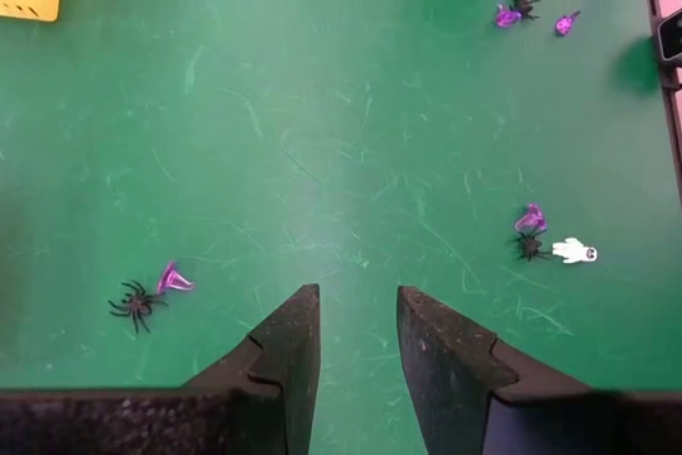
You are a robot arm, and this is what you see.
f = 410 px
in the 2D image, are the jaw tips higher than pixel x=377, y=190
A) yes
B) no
B
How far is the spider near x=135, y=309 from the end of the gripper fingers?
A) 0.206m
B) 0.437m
A
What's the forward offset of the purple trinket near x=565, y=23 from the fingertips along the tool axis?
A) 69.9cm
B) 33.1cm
B
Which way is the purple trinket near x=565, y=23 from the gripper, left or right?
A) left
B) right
B
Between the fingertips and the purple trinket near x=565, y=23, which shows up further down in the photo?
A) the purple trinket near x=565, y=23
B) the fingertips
B
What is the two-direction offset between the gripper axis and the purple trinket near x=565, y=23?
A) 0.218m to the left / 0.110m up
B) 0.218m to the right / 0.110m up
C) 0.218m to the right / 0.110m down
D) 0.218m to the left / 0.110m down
B
